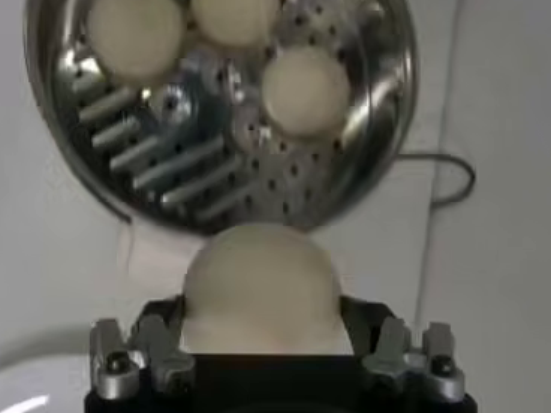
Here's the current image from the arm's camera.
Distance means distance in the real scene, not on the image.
est. distance the spot at (484, 15) to the spot at (268, 127): 42 cm
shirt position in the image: not in the image
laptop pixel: not in this picture
the spot at (415, 92) z distance from camera: 39 cm
